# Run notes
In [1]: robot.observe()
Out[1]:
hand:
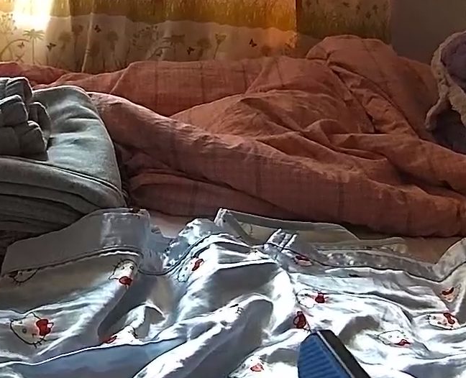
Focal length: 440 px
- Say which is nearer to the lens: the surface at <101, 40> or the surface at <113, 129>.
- The surface at <113, 129> is nearer.
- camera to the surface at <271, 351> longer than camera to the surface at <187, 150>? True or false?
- false
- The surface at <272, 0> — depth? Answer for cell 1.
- That's 1390 mm.
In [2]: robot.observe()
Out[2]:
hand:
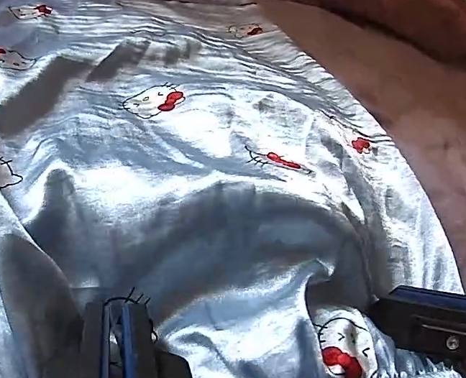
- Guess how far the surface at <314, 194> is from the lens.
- 157 mm from the camera.
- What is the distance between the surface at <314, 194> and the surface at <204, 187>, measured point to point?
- I get 42 mm.
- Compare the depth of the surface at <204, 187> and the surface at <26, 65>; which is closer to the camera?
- The surface at <204, 187> sits closer.
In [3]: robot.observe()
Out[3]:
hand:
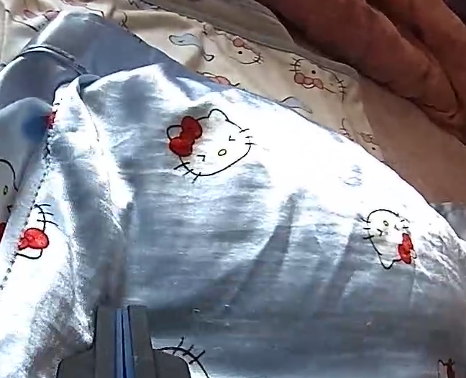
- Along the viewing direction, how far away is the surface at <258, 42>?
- Maybe 315 mm.
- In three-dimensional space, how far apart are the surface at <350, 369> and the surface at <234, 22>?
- 256 mm
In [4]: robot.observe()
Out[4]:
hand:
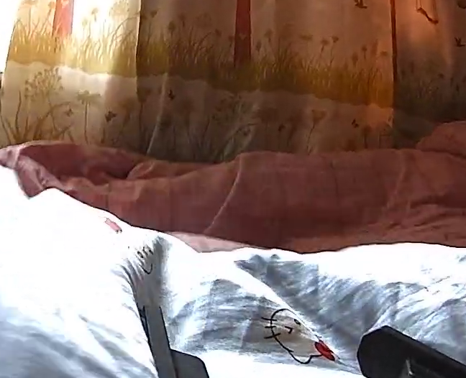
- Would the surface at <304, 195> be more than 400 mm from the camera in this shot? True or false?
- true
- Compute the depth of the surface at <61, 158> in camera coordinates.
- It's 768 mm away.
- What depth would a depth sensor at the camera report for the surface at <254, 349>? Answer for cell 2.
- I'd estimate 111 mm.
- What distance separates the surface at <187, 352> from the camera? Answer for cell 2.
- Close to 113 mm.
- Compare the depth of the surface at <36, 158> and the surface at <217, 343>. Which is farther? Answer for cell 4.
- The surface at <36, 158> is further away.
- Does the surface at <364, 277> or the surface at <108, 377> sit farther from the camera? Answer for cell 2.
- That's the surface at <364, 277>.
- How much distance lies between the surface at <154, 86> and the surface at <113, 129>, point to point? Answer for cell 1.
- Approximately 461 mm.
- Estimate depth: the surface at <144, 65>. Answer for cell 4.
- 1036 mm from the camera.
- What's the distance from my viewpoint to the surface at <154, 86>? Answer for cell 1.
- Around 1044 mm.
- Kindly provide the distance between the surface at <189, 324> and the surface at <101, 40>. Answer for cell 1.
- Looks like 1231 mm.
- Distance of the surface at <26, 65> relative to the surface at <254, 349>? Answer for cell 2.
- My estimate is 162 mm.
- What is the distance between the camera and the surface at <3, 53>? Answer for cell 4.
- The surface at <3, 53> sits about 986 mm away.
